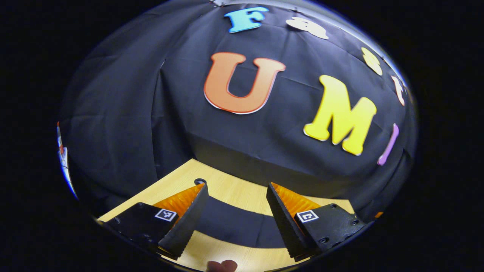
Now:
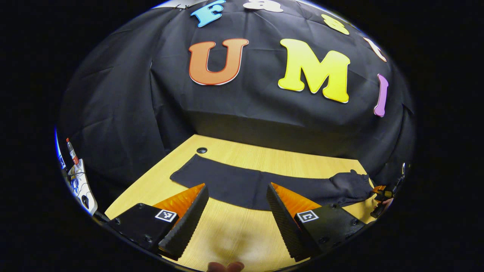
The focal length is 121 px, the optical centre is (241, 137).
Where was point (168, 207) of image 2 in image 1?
on the gripper
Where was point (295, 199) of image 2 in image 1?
on the gripper
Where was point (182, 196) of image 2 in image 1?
on the gripper
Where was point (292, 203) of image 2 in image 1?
on the gripper
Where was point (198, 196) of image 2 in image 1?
on the gripper
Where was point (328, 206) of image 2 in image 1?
on the gripper
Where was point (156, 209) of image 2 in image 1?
on the gripper
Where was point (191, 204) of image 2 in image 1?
on the gripper
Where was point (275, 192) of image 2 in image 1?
on the gripper
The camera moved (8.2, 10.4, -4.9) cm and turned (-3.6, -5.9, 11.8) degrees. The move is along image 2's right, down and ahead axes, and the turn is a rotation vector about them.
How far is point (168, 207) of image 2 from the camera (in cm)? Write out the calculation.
In image 1: it moves with the camera, so can't triangulate
Depth by eye ≈ 7.4 cm
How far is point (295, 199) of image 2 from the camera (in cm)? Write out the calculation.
In image 1: it moves with the camera, so can't triangulate
Depth by eye ≈ 9.6 cm
